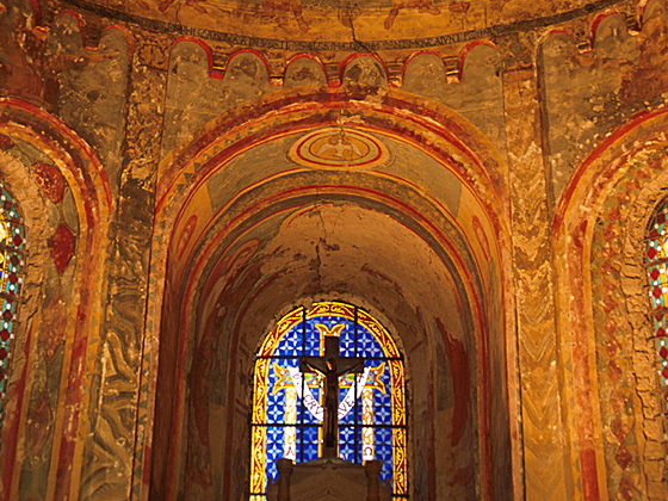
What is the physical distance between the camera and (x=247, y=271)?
12347mm

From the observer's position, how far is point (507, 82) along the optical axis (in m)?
9.66

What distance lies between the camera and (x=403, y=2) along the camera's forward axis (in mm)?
10175

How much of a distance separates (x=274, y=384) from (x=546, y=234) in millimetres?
5706

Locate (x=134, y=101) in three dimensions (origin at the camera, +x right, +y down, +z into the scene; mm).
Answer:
(-2078, -1544, 9531)

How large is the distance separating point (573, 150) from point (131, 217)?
4440 mm

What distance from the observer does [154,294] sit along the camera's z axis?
8.91 meters

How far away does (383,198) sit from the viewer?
11.4 metres

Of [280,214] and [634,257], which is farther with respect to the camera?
[280,214]

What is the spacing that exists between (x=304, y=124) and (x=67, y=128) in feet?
8.24

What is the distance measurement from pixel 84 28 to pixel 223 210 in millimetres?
2563

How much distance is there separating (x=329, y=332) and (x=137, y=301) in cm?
538

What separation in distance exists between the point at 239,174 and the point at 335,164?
4.12 ft

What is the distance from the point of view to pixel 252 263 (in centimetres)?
1226

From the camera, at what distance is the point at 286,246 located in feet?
41.0

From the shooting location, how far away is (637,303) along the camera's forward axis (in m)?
8.84

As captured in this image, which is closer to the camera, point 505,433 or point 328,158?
point 505,433

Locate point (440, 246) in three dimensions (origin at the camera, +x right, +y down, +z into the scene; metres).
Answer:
(1.31, -0.05, 11.26)

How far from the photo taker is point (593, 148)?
907cm

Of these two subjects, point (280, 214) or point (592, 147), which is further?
point (280, 214)

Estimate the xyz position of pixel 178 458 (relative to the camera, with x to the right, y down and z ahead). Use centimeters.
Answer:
(-176, 235, 1035)
